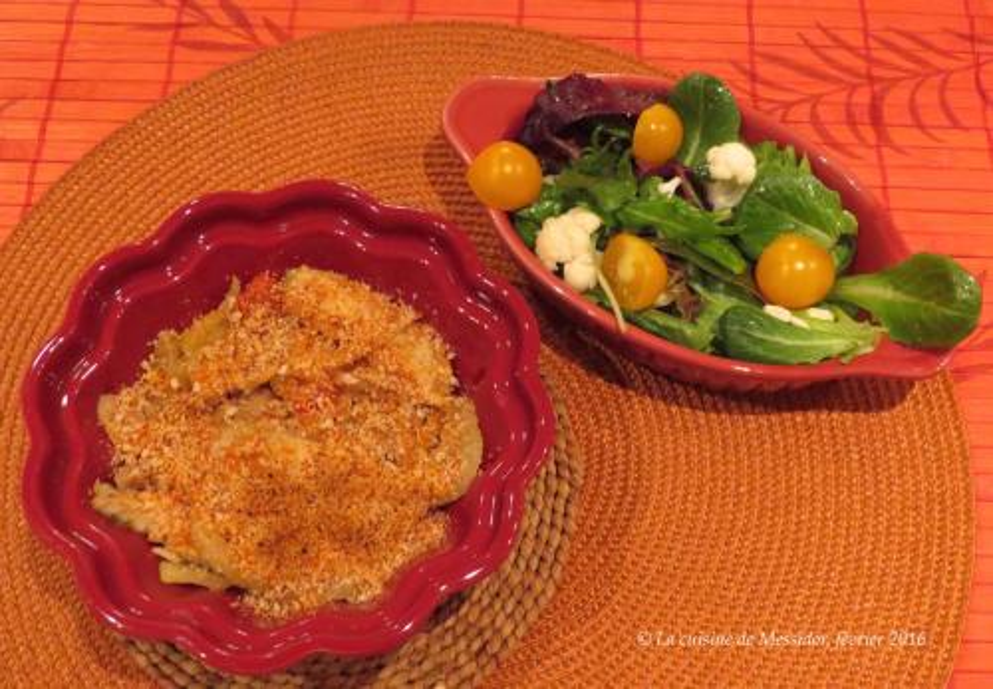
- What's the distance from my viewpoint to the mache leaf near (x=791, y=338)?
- Around 47.0 cm
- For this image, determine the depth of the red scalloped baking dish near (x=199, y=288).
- Around 47.2 cm
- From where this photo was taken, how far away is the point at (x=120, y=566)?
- Around 42.4 cm
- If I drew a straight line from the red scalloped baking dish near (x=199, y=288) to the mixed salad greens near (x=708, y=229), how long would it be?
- Around 16.3 cm
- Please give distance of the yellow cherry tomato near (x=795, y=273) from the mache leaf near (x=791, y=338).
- Around 2.2 cm
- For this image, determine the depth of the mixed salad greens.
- Around 48.7 cm
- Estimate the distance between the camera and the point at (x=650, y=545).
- Around 47.7 cm
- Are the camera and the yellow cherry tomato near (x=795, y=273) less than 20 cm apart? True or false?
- False
